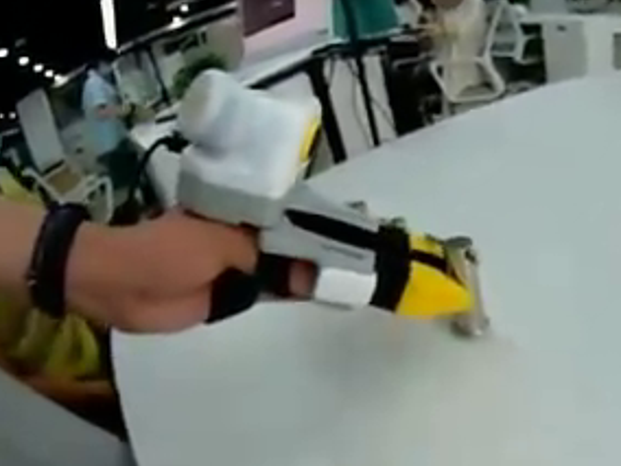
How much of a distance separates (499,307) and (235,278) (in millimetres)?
180

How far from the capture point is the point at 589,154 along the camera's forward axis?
19.49 inches

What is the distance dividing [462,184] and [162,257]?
0.37 metres

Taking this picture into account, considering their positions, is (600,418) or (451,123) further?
(451,123)

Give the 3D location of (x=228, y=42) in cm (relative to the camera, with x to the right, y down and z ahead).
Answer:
(-104.1, -213.1, 489.3)

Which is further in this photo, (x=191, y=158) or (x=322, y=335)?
(x=322, y=335)

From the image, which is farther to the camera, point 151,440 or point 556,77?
point 556,77

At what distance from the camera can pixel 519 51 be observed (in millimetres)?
3305

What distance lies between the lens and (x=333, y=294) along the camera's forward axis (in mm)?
248

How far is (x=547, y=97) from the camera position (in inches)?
31.33

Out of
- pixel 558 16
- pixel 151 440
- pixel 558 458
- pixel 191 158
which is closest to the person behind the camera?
pixel 558 458

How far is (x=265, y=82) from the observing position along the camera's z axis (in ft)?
2.37

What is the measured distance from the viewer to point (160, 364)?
1.285 feet

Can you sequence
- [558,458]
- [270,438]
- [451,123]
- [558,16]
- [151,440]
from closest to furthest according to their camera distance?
[558,458] → [270,438] → [151,440] → [451,123] → [558,16]

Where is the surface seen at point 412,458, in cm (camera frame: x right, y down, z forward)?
(4.9, 11.8, 21.8)

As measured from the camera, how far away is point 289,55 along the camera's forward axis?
0.76 metres

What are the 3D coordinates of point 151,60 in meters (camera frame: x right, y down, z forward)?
(-1.940, -2.012, 4.912)

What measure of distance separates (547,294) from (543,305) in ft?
0.04

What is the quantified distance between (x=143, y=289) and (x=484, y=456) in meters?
0.20

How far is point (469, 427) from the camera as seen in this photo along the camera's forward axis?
0.22 m

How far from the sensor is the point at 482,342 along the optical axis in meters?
0.28

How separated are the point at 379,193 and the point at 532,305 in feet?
0.96

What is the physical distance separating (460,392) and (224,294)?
0.15 metres
